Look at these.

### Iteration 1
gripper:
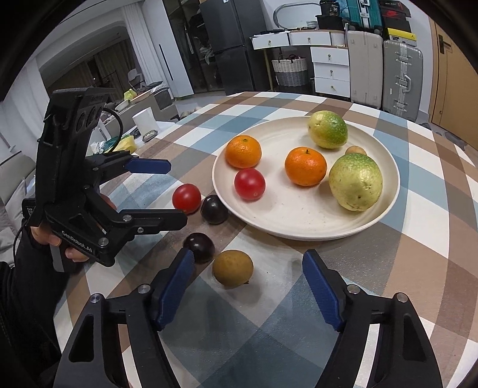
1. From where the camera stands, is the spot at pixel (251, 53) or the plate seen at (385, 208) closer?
The plate seen at (385, 208).
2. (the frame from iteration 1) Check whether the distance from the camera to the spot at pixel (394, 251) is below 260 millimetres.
Yes.
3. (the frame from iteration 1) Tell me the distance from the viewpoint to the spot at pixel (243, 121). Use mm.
339 millimetres.

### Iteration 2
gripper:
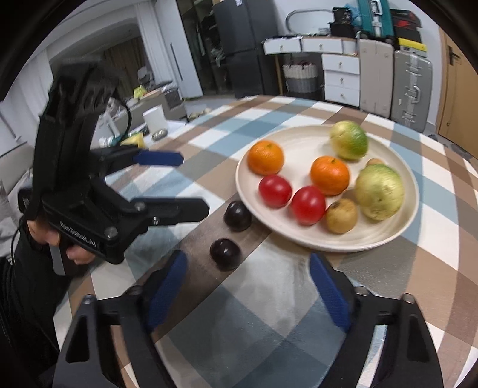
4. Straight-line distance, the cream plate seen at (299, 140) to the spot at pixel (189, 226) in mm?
192 millimetres.
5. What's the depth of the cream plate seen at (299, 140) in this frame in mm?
249 millimetres.
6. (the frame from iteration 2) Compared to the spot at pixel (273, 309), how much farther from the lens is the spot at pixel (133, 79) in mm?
2972 millimetres.
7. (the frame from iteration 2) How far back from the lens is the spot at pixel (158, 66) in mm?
2514 millimetres.
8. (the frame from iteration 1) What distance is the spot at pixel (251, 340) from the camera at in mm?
106 millimetres.
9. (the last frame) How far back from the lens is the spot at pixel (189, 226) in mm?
195 millimetres.
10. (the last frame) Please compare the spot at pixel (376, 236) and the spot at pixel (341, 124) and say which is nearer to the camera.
The spot at pixel (376, 236).
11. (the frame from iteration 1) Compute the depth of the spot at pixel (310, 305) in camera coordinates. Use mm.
114 millimetres.
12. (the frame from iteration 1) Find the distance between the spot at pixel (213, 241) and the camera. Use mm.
170 millimetres.
